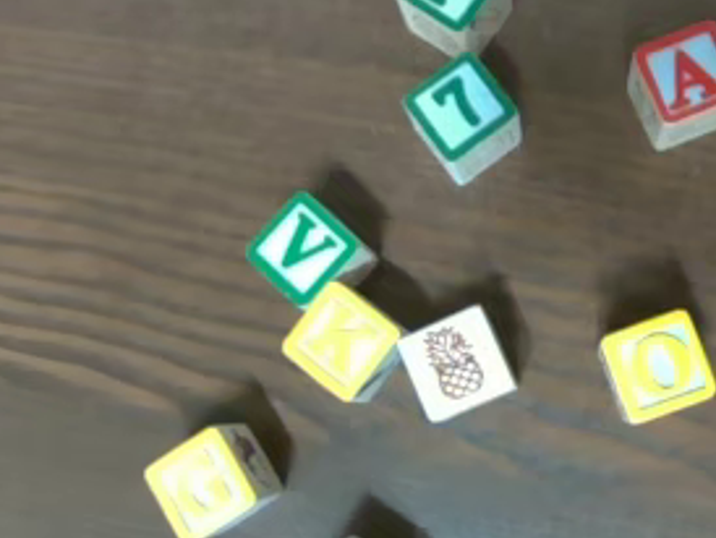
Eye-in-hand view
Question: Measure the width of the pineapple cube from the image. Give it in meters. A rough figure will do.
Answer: approximately 0.03 metres

